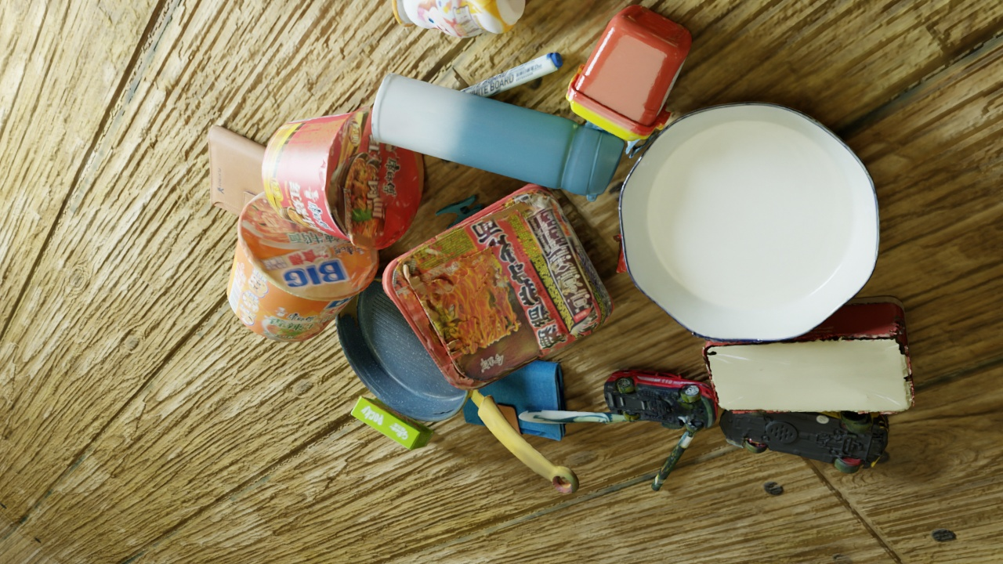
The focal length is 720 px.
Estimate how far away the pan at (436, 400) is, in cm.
81.5
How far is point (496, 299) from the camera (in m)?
0.675
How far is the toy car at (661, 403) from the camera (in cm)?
76.1
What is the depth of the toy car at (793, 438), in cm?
71.4
